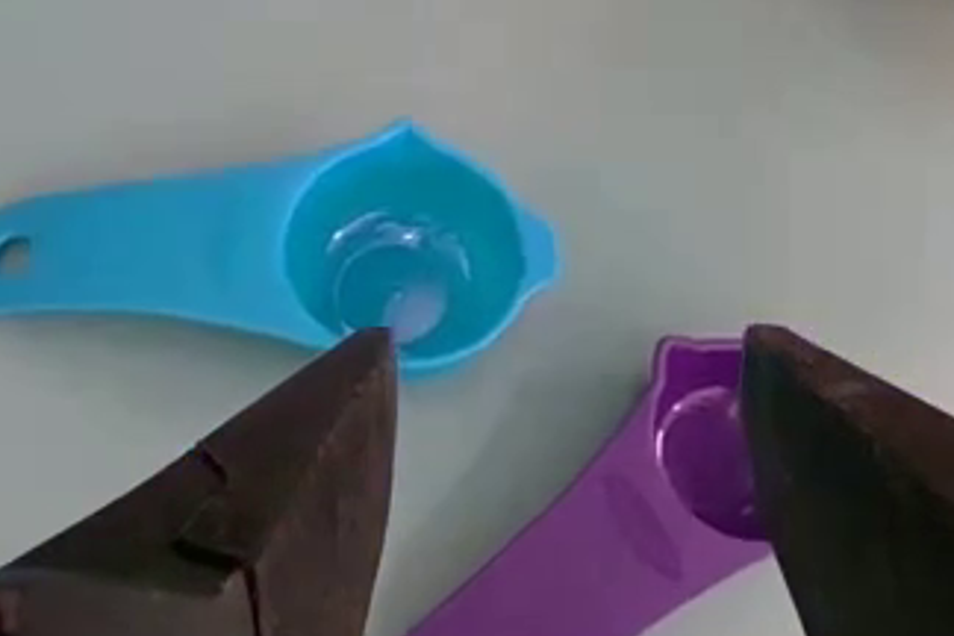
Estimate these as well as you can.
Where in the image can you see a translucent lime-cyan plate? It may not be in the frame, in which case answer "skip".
skip
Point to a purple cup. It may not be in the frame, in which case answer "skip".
(x=593, y=546)
